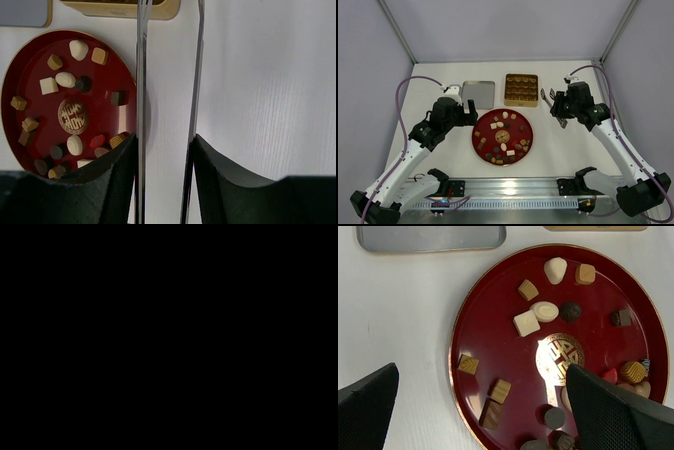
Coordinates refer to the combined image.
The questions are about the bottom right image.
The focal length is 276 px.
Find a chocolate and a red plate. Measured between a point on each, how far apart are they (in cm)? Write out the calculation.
Chocolate: at (527, 322), depth ~ 34.5 cm
Red plate: at (487, 330), depth ~ 35.2 cm
Offset across the image ~ 5.0 cm
Depth offset = 35.2 - 34.5 = 0.7 cm
Total distance = sqrt(offset across the image**2 + depth offset**2) = sqrt(5.0**2 + 0.7**2) = 5.0 cm
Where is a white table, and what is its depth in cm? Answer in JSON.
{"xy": [368, 322], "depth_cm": 32.9}
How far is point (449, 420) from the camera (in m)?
0.337
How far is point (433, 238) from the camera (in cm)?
35.1
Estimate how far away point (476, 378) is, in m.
0.344
